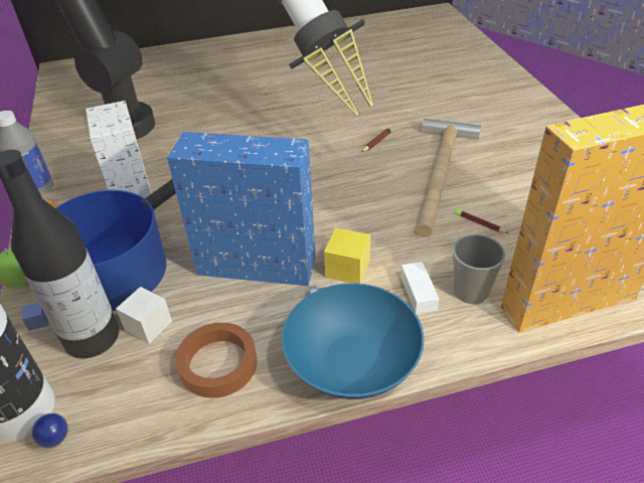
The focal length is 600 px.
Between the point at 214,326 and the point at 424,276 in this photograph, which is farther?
the point at 424,276

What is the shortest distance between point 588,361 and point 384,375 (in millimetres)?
943

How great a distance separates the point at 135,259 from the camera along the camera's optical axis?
83.4 centimetres

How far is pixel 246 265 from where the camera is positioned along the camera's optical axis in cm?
87.9

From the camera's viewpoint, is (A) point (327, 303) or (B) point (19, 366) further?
(A) point (327, 303)

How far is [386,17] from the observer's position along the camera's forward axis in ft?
5.244

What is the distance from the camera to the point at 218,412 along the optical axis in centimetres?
73.8

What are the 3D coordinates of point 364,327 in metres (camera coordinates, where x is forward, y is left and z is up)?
(0.818, -0.058, -0.118)

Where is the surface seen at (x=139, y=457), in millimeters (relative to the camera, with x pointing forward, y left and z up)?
(698, 213, -252)

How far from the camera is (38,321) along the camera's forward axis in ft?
2.755

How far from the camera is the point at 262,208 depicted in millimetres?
798

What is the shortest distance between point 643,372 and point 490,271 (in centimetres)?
91.7

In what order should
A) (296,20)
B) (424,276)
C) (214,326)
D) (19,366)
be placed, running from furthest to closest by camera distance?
1. (296,20)
2. (424,276)
3. (214,326)
4. (19,366)

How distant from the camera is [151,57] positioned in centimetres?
147.2

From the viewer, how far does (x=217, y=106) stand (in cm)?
128.8

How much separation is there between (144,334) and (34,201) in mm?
239

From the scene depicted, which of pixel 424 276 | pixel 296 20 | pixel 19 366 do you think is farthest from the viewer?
pixel 296 20

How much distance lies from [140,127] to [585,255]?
85.6 cm

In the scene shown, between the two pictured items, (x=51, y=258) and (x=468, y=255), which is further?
(x=468, y=255)

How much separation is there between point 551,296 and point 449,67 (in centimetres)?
76.4

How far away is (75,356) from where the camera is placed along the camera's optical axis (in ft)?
2.641

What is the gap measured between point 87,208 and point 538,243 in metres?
0.664

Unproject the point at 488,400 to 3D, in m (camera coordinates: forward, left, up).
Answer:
(1.419, -0.396, -0.379)
